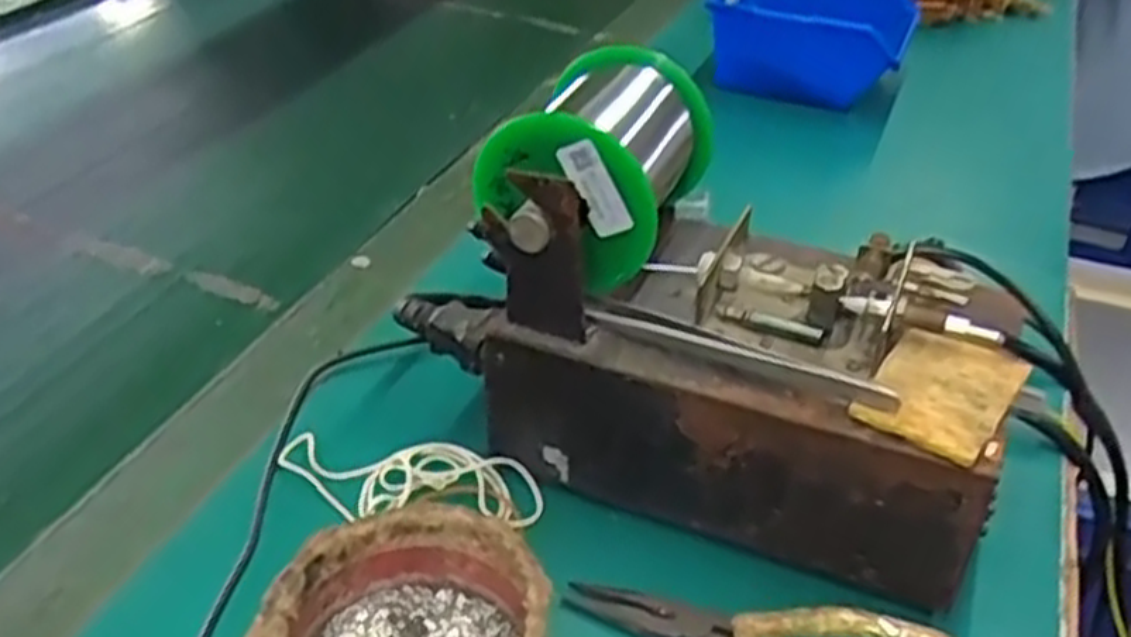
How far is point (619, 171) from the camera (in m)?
0.37
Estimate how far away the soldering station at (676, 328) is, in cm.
39.7
